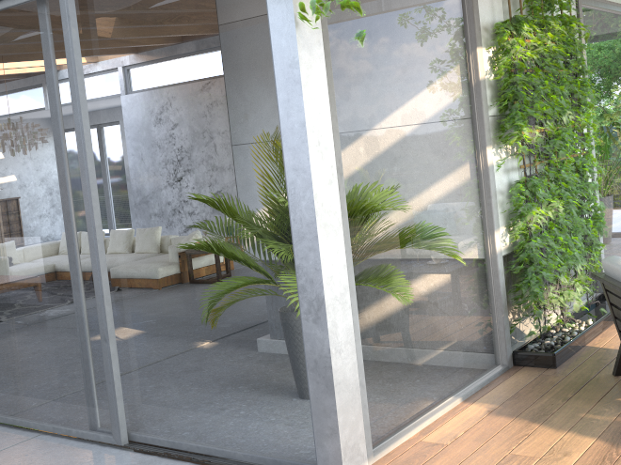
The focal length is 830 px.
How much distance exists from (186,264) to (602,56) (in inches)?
189

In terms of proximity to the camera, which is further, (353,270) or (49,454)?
(49,454)

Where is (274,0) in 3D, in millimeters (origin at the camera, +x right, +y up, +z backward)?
(-169, 1083, -3839)

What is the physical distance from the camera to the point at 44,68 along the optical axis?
16.2ft

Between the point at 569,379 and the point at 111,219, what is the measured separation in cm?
296

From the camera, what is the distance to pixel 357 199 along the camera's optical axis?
426 cm

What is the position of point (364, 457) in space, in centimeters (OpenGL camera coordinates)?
(27, -110, -415)

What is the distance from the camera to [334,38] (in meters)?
4.13

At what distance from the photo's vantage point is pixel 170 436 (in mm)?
4854

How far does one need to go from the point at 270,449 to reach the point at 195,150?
5.28ft

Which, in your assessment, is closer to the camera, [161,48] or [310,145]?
[310,145]

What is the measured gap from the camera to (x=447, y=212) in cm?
503

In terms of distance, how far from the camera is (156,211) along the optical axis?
4.65 meters

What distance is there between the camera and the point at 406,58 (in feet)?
15.4

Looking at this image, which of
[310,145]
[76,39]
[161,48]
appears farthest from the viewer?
[76,39]

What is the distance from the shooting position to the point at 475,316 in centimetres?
529

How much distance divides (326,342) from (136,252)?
1.43m

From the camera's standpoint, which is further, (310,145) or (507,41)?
(507,41)

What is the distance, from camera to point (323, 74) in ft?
13.0

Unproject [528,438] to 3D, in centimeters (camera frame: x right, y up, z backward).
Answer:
(112, -106, -434)

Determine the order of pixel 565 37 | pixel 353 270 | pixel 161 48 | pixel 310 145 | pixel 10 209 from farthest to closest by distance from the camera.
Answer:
pixel 565 37 → pixel 10 209 → pixel 161 48 → pixel 353 270 → pixel 310 145

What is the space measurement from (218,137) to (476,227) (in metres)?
1.91

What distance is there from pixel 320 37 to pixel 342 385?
1.67 metres
